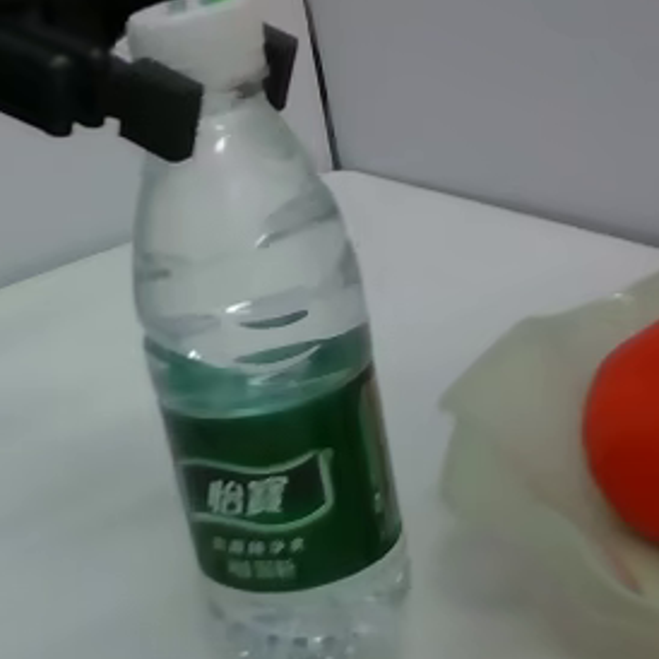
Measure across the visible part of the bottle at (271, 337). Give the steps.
Physical span ≈ 6.0 cm
Endpoints: (150, 361), (367, 319)
Span in the image = √((367 - 150)² + (361 - 319)²) = 221 px
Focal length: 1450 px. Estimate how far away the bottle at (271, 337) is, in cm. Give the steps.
Distance = focal length × physical span / span in the image = 1450 × 6.0 / 221 = 39.4 cm
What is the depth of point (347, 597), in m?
0.431
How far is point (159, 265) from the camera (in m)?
0.390
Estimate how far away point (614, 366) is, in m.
0.471
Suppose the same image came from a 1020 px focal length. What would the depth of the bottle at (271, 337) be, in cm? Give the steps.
Distance = focal length × physical span / span in the image = 1020 × 6.0 / 221 = 27.7 cm
